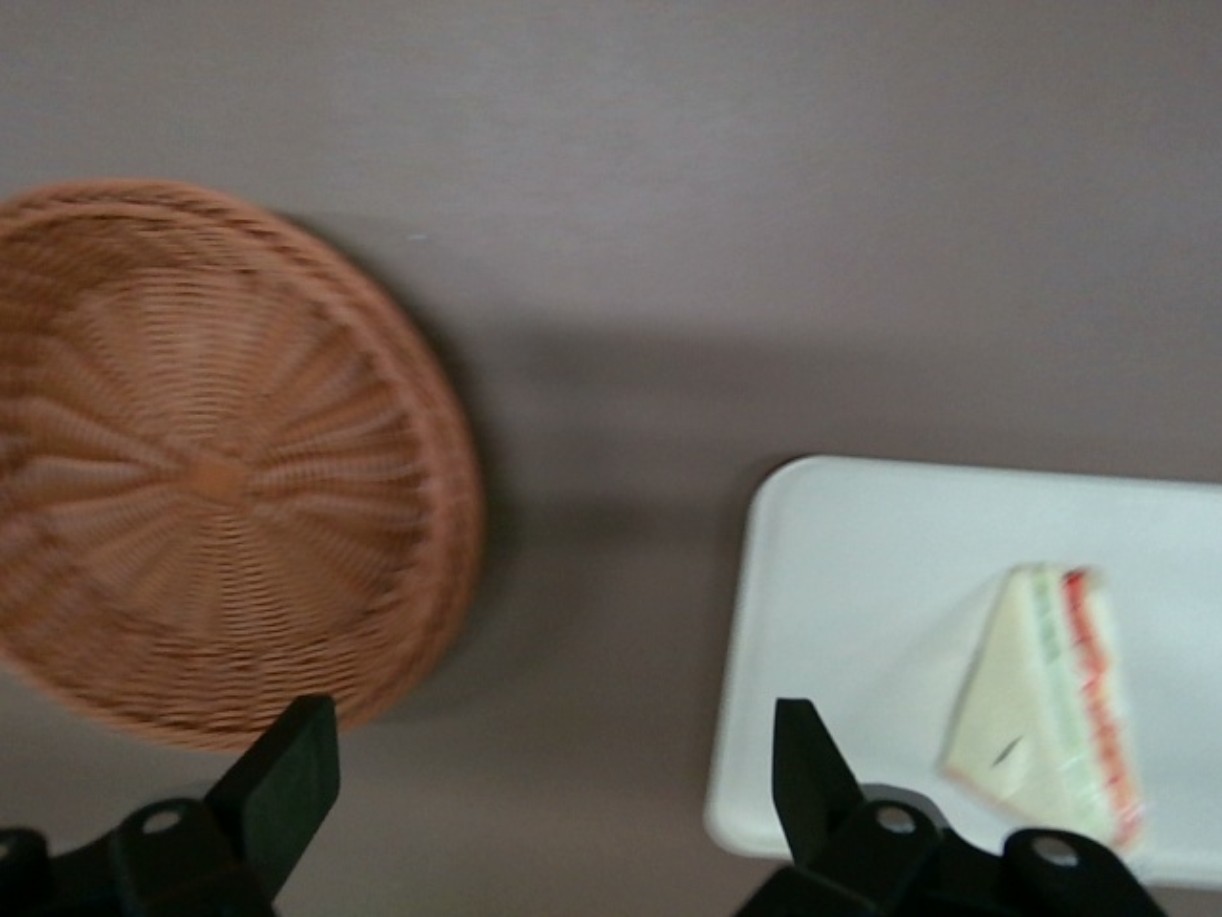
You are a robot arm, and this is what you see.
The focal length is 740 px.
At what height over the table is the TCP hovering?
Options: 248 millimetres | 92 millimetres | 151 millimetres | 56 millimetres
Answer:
248 millimetres
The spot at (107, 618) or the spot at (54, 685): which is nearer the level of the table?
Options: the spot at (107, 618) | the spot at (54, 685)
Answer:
the spot at (107, 618)
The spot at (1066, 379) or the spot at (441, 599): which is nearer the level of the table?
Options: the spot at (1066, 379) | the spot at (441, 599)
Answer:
the spot at (1066, 379)
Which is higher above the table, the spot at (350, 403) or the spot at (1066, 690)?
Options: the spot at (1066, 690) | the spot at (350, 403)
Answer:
the spot at (1066, 690)
